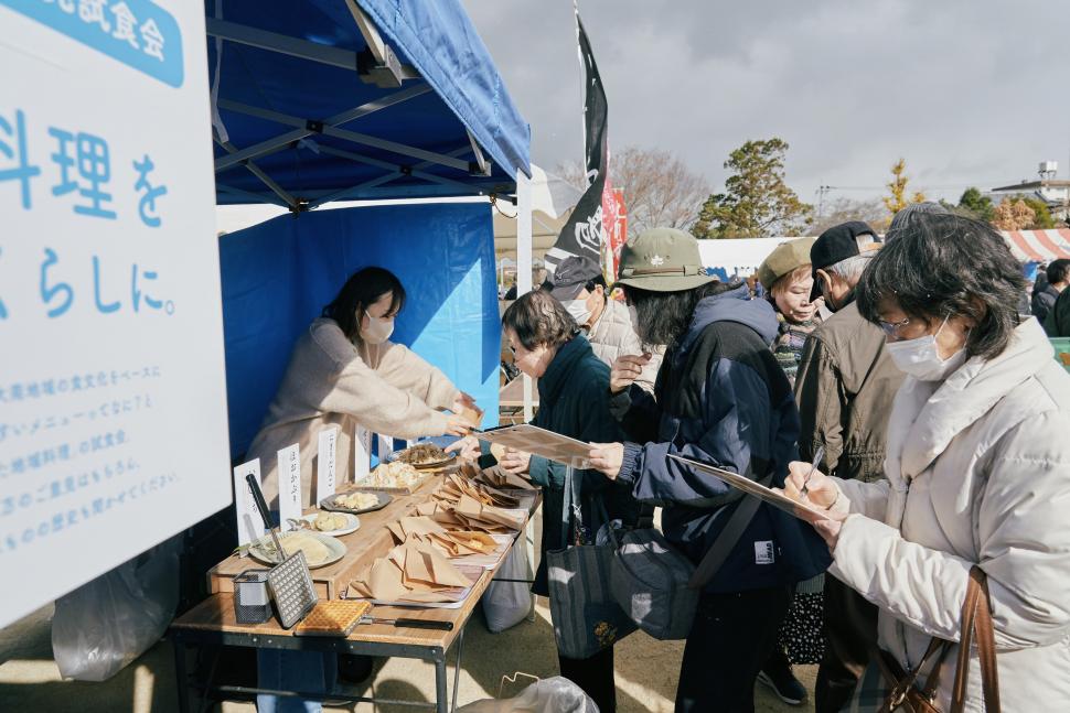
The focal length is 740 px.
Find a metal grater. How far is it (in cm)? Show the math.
Location: (286, 573)
Endpoints: (252, 474), (300, 619)
Size in pixels = sqrt((300 - 252)^2 + (619 - 474)^2) = 153 px
Real size ≈ 28.6 cm
Depth = focal length * real size / size in pixels = 740 * 28.6 / 153 = 138.3 cm
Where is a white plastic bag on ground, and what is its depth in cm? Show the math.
Location: (116, 615)
Endpoints: (60, 669), (181, 543)
Size in pixels = sqrt((181 - 60)^2 + (669 - 543)^2) = 175 px
Real size ≈ 48.3 cm
Depth = focal length * real size / size in pixels = 740 * 48.3 / 175 = 204.2 cm
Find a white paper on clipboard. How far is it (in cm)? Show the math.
Location: (761, 492)
Endpoints: (671, 454), (834, 518)
Size in pixels = sqrt((834 - 671)^2 + (518 - 454)^2) = 175 px
Real size ≈ 27.0 cm
Depth = focal length * real size / size in pixels = 740 * 27.0 / 175 = 114.2 cm
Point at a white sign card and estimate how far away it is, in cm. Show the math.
Location: (247, 503)
Endpoints: (245, 463), (248, 542)
Size in pixels = sqrt((248 - 245)^2 + (542 - 463)^2) = 79 px
Real size ≈ 16.8 cm
Depth = focal length * real size / size in pixels = 740 * 16.8 / 79 = 157.4 cm
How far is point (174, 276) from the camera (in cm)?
73.2
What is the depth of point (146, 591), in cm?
210.6
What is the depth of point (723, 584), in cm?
138.1
